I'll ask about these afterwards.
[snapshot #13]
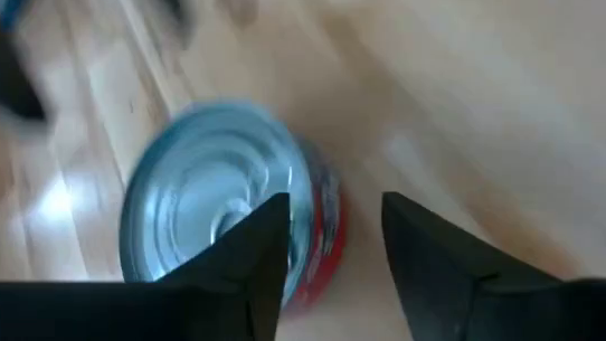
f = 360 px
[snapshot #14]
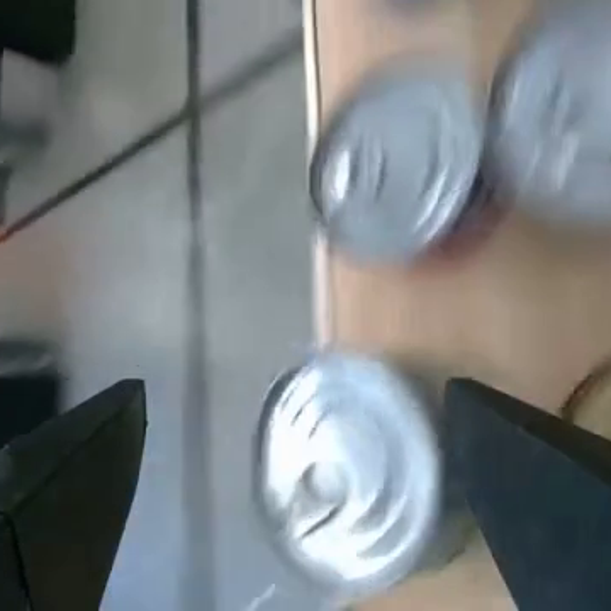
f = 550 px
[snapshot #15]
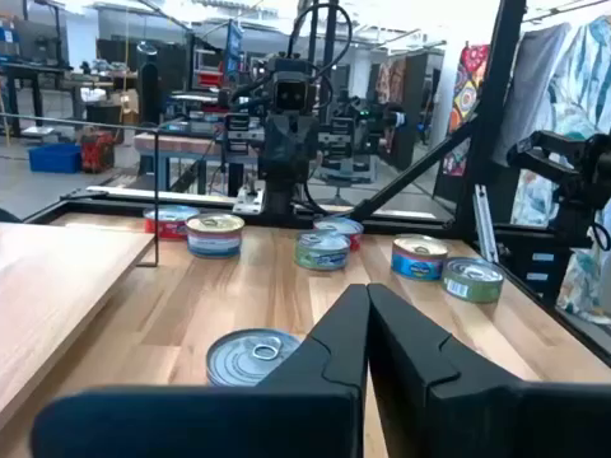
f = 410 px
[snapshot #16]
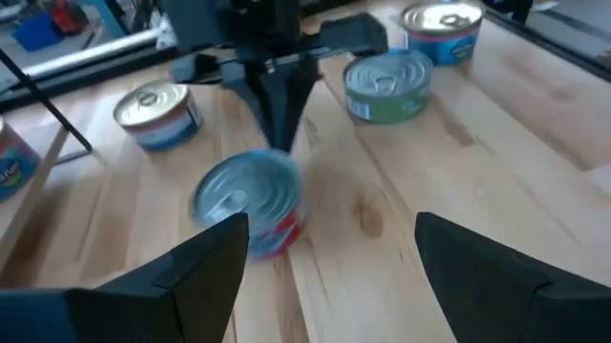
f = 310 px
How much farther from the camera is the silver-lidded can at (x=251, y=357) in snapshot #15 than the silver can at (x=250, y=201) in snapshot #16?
14.0 cm

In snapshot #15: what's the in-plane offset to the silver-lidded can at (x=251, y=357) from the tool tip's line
left 8.1 cm, then down 16.9 cm

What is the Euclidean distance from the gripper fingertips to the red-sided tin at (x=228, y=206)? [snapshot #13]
about 4.0 cm

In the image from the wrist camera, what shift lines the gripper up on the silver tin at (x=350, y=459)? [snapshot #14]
right 2.4 cm, then down 5.8 cm

